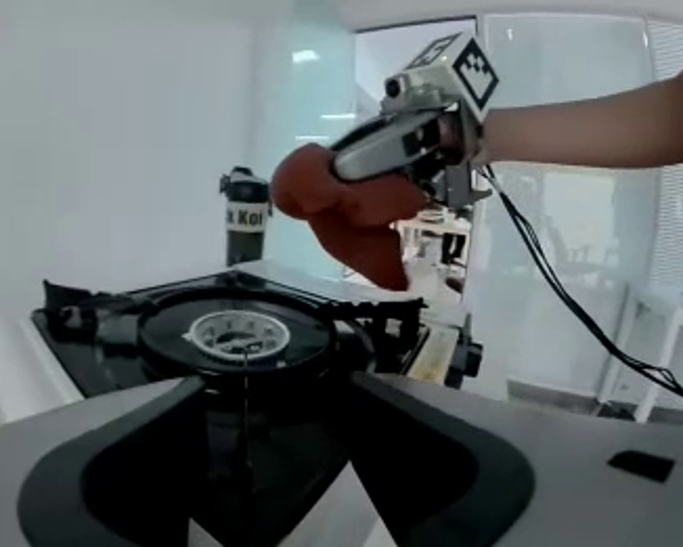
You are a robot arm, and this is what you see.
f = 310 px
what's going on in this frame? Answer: A wrist or gripper camera looks over a black stove-like unit with a round burner, while another hand-held gripper with marker tags holds up a reddish-brown cloth.
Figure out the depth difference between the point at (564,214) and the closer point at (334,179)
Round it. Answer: Around 154cm.
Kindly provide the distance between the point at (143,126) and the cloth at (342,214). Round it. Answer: Around 96cm.
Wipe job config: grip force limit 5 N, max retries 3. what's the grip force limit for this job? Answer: The grip force limit is 5 N.
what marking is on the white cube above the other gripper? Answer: black and white square fiducial-style patterns
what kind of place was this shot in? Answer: It's an indoor room with white walls and glass panels.
